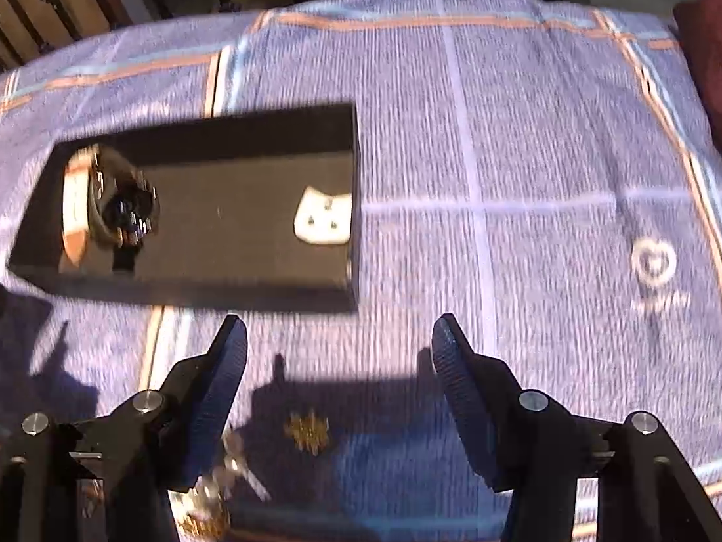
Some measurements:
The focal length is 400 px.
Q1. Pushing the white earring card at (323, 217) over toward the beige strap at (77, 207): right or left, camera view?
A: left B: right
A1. A

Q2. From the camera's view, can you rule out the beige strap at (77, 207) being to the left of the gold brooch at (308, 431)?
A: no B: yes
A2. A

